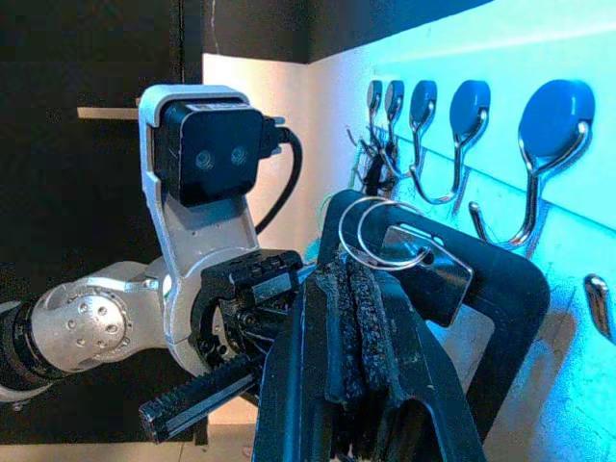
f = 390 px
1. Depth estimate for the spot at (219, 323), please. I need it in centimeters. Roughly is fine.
16 cm.
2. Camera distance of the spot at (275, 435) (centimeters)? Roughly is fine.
About 6 cm.
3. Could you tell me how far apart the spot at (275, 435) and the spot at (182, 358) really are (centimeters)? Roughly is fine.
It's about 13 cm.
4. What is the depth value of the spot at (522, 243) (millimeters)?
Roughly 121 mm from the viewpoint.
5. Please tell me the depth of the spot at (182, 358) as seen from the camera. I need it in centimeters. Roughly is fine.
Looks like 17 cm.
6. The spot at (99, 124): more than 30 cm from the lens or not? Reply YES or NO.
YES.
